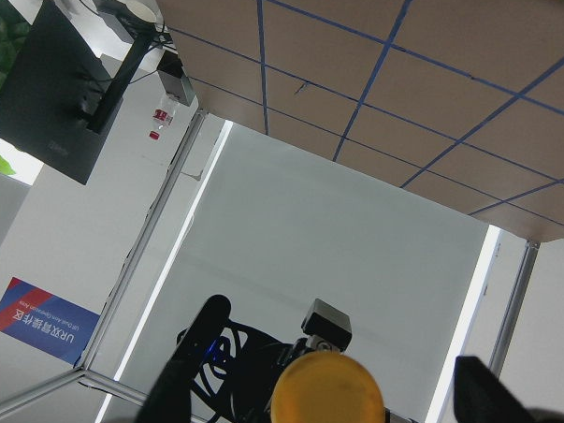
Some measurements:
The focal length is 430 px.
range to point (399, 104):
3 feet
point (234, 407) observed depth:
1 foot
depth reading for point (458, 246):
8 feet
